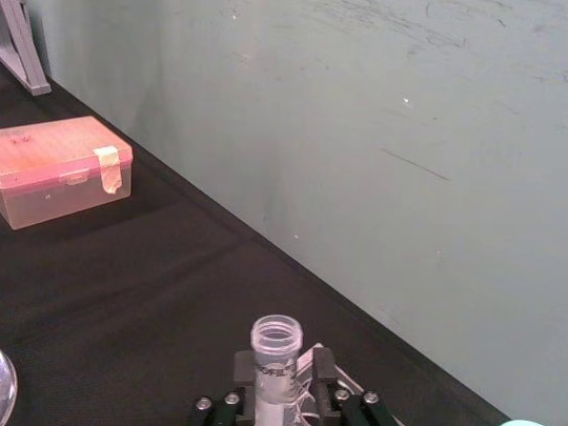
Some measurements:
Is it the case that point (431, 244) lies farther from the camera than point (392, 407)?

Yes.

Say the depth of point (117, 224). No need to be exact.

About 368 millimetres.

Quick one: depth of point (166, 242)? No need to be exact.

About 362 millimetres.

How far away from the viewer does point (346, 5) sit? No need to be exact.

About 639 millimetres.

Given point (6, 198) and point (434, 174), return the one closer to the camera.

Point (6, 198).

